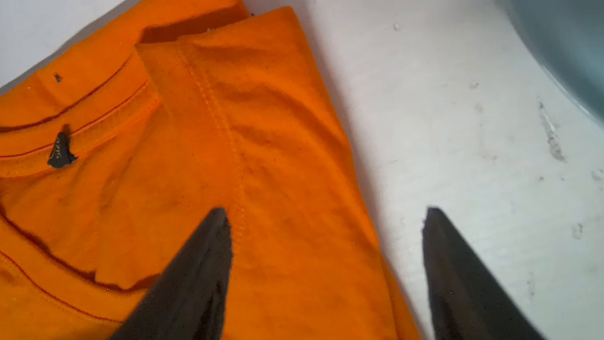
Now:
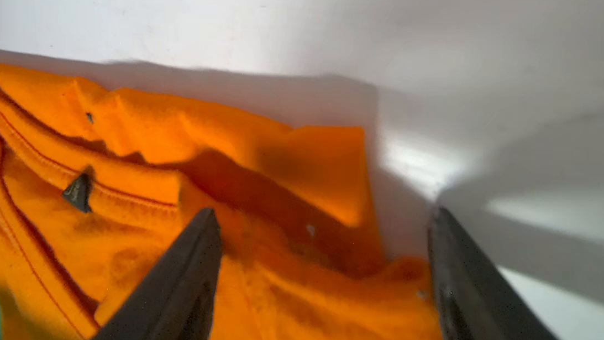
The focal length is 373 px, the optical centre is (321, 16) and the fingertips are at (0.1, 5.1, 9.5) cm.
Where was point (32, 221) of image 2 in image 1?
[26, 228]
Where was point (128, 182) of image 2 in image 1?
[96, 108]
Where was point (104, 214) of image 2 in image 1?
[84, 149]
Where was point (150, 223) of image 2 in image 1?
[121, 124]
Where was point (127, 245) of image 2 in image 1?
[108, 163]
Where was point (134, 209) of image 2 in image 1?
[106, 124]
